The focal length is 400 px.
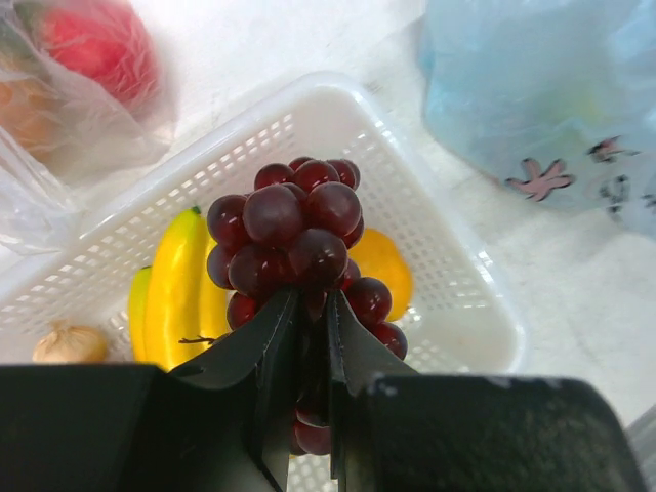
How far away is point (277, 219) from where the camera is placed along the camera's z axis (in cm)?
13.4

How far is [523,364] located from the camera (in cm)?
28.9

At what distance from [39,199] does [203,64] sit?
21.6cm

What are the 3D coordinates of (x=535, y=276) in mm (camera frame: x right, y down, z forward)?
(213, 26, 406)

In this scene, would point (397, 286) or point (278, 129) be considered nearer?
point (278, 129)

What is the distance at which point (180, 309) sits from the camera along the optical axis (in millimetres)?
276

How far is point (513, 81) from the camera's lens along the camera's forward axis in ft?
1.013

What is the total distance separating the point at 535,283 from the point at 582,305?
0.060 metres

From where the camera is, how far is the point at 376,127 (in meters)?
0.273

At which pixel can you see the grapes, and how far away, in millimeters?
[292,230], 137 millimeters

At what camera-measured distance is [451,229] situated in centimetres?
27.8

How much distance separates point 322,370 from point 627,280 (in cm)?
43.8

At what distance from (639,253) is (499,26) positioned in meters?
0.301

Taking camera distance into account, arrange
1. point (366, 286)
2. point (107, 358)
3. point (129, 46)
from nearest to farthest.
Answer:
point (366, 286), point (129, 46), point (107, 358)

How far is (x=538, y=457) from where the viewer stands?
1.14 inches

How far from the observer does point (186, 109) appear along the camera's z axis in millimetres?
357

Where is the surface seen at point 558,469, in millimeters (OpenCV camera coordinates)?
(17, 16, 28)

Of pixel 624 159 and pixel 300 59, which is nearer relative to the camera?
pixel 624 159
